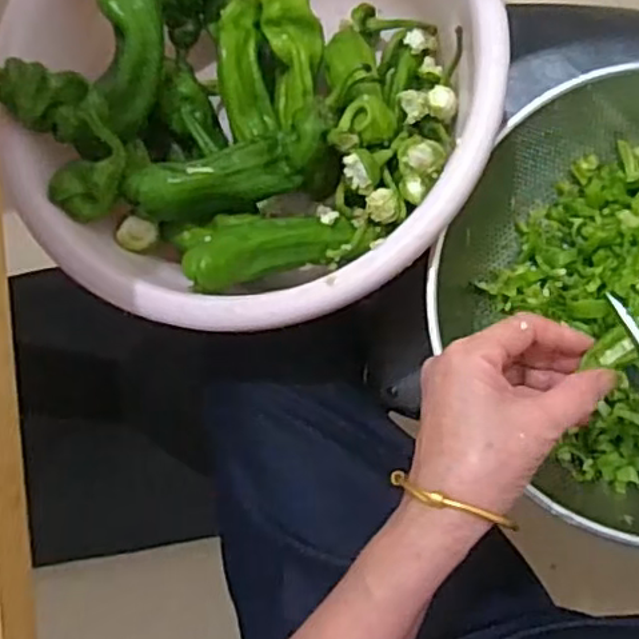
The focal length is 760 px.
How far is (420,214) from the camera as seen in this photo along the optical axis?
461 mm

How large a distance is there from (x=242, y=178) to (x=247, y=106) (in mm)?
56

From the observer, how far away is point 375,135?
0.535 meters

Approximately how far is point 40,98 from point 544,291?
363mm

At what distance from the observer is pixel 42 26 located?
0.558 meters

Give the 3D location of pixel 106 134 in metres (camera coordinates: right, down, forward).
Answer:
(-0.139, -0.126, 0.535)

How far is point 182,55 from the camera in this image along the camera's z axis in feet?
2.015

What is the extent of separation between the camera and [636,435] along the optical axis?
49.0 cm

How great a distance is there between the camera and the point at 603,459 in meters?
0.506

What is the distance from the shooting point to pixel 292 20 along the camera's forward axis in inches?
21.71

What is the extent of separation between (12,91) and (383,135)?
24.2cm

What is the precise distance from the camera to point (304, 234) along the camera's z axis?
522mm

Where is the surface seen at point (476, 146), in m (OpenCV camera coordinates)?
(0.099, -0.107, 0.458)

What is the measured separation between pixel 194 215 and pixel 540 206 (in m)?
0.253

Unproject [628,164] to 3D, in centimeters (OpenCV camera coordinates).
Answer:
(22.9, -11.4, 53.2)

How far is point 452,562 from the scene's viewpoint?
0.340m
